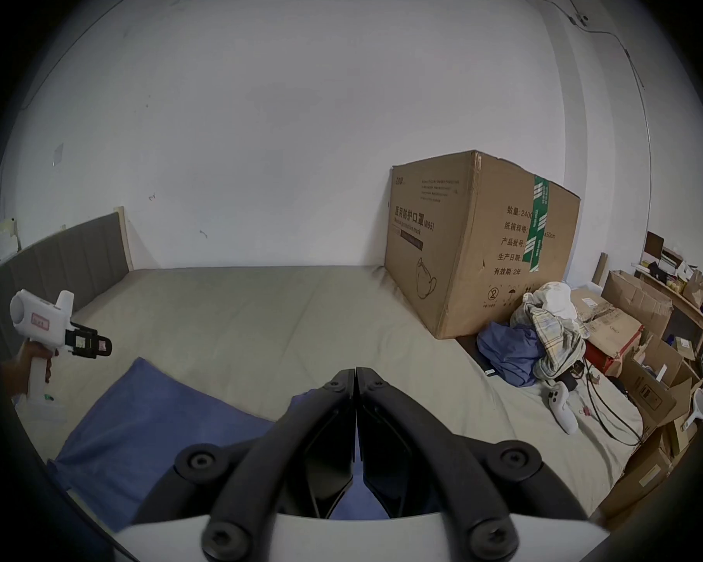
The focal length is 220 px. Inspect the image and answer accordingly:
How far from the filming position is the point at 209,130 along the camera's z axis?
738 millimetres

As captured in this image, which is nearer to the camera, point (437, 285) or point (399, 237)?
point (437, 285)

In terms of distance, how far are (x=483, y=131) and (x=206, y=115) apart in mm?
1429

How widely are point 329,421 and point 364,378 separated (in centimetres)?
2.8

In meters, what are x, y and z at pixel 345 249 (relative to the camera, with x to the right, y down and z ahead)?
(-0.032, -0.154, 1.080)

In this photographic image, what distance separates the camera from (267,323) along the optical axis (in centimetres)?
59.6

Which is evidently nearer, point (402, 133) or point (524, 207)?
point (524, 207)

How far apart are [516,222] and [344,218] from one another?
0.742m

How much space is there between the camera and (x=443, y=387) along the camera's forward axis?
0.410 meters

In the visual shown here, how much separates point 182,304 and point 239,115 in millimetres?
847

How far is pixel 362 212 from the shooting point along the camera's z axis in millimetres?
1015

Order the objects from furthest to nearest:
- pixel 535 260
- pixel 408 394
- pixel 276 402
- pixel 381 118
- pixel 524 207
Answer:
pixel 381 118 > pixel 535 260 > pixel 524 207 > pixel 408 394 > pixel 276 402

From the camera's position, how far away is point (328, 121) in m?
0.816

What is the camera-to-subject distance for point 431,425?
0.192 feet

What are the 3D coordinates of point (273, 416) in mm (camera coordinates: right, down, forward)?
(-142, 244, 333)

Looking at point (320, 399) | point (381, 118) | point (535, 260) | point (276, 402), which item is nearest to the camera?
point (320, 399)

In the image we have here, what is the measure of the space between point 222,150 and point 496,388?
1322 mm

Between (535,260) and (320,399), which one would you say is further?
(535,260)

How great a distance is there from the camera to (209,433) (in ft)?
0.870

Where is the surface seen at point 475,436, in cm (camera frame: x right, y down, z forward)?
(22.1, 28.5, 29.3)

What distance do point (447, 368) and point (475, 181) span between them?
436 millimetres

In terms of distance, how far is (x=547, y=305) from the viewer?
44.5 centimetres

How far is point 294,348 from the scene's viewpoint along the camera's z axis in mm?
511
